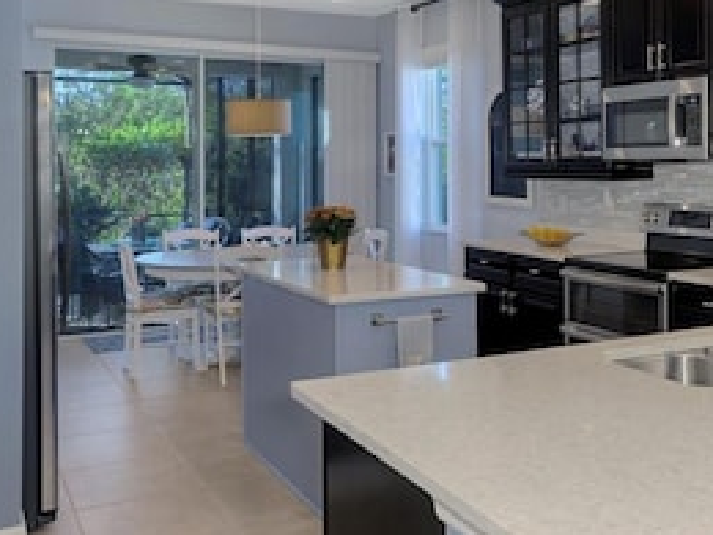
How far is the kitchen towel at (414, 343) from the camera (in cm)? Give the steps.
Edge pixels: (414, 314), (414, 365)
Real size ≈ 20.0 cm
Size in pixels = 365 - 314 = 51 px
Focal length ≈ 880 px
Distance = focal length · real size / size in pixels = 880 · 20.0 / 51 = 345.1 cm
